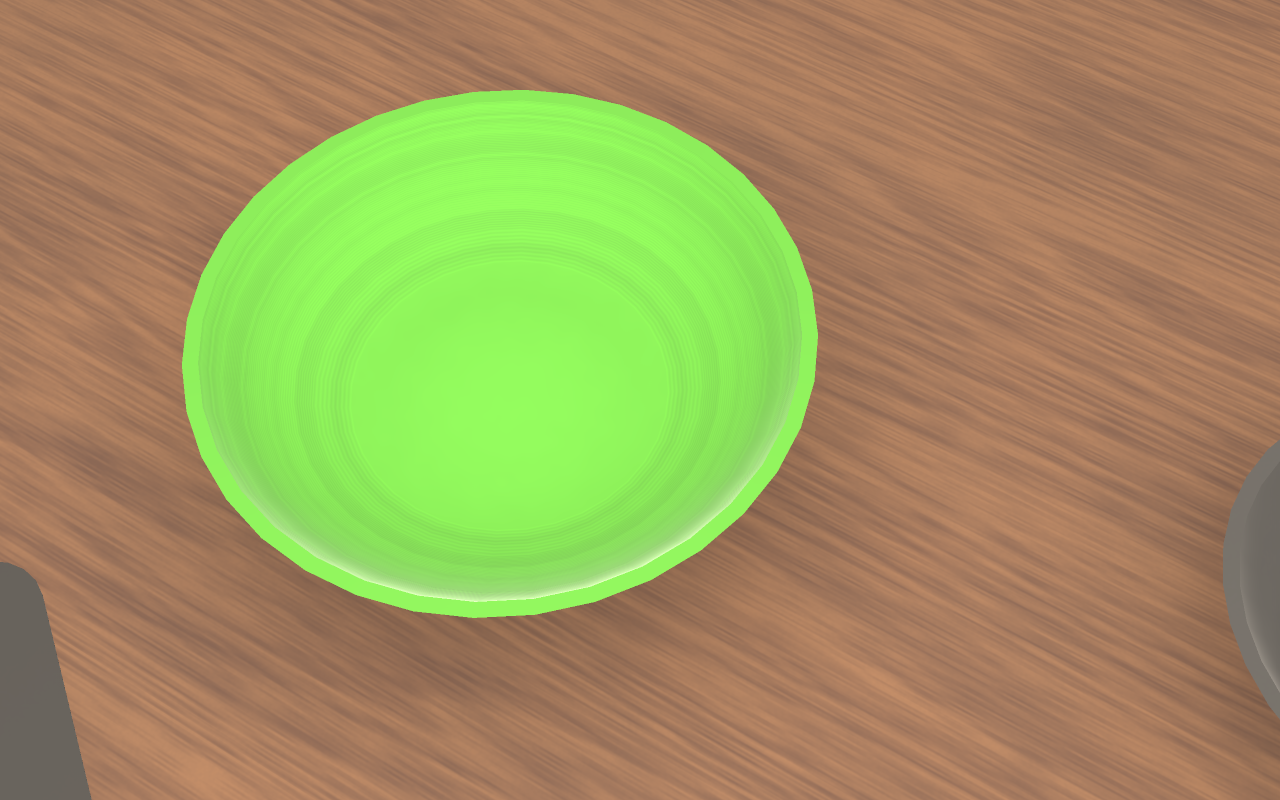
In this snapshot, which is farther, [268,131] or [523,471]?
[268,131]

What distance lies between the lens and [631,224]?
0.343m

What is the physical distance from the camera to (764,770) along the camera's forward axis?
291mm

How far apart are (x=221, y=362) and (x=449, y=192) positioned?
63mm

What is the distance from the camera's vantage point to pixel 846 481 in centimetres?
32.2

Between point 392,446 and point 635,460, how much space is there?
1.90 inches

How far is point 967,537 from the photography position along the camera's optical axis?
1.034 ft

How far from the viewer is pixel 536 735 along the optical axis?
29.5 centimetres

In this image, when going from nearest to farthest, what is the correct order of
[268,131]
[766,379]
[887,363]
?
[766,379], [887,363], [268,131]

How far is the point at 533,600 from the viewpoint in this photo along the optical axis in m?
0.280

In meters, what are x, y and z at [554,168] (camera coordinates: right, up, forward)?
(-0.018, 0.049, 0.346)

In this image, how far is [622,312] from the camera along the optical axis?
0.339 meters

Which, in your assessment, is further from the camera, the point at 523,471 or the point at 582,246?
the point at 582,246

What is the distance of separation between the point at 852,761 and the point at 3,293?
20.2 cm

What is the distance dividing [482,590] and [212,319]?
0.076 m

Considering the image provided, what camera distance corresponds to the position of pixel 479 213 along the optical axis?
0.347 metres

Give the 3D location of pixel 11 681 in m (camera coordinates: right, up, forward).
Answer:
(-0.116, -0.052, 0.300)
